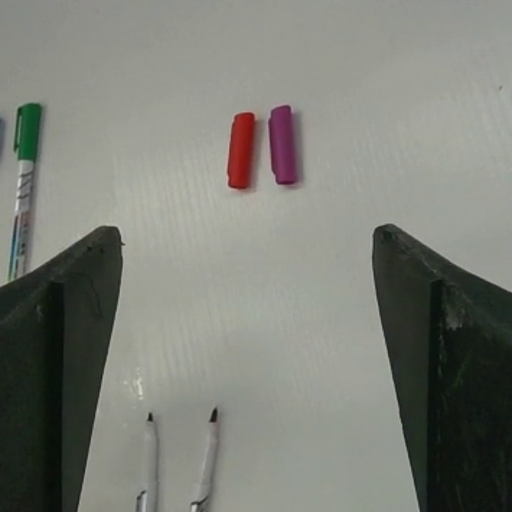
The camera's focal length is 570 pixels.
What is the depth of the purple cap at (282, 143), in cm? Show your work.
Physical span ≈ 4.2 cm
Edges: (279, 107), (286, 183)
Apparent span = √((286 - 279)² + (183 - 107)²) = 76 px
Distance from the camera = focal length · physical span / apparent span = 570 · 4.2 / 76 = 31.5 cm
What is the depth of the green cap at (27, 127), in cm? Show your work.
Physical span ≈ 3.9 cm
Edges: (24, 158), (30, 102)
Apparent span = √((30 - 24)² + (158 - 102)²) = 56 px
Distance from the camera = focal length · physical span / apparent span = 570 · 3.9 / 56 = 39.7 cm
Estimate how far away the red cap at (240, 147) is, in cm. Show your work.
Physical span ≈ 4.2 cm
Edges: (238, 188), (243, 113)
Apparent span = √((243 - 238)² + (188 - 113)²) = 75 px
Distance from the camera = focal length · physical span / apparent span = 570 · 4.2 / 75 = 31.9 cm
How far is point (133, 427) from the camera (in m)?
0.31
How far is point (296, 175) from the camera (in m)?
0.30
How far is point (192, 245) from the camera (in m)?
0.32
